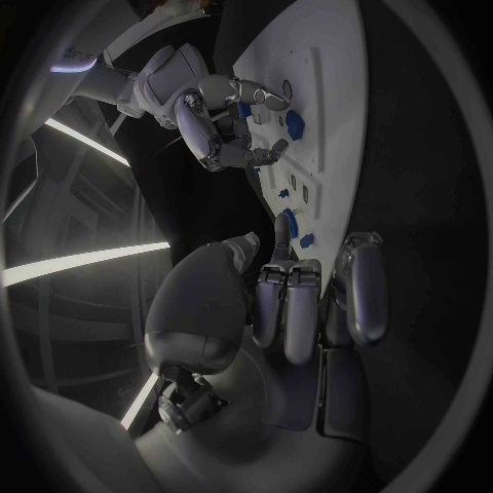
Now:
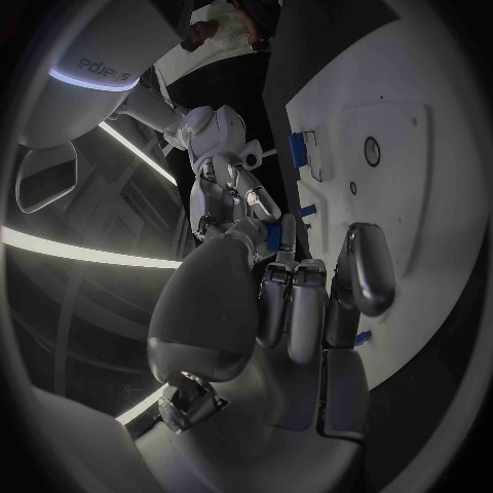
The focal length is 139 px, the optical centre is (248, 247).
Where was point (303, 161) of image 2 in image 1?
[248, 113]
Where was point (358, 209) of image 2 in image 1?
[287, 135]
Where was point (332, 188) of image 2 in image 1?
[270, 128]
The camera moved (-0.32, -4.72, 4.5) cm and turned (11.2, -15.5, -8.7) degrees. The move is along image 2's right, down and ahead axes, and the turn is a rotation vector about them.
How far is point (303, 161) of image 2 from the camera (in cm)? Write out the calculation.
In image 1: (248, 113)
Lens distortion: too large to triangulate
Estimated depth ≈ 24.0 cm
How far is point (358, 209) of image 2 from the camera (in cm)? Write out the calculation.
In image 1: (287, 135)
Lens distortion: too large to triangulate
Estimated depth ≈ 11.8 cm
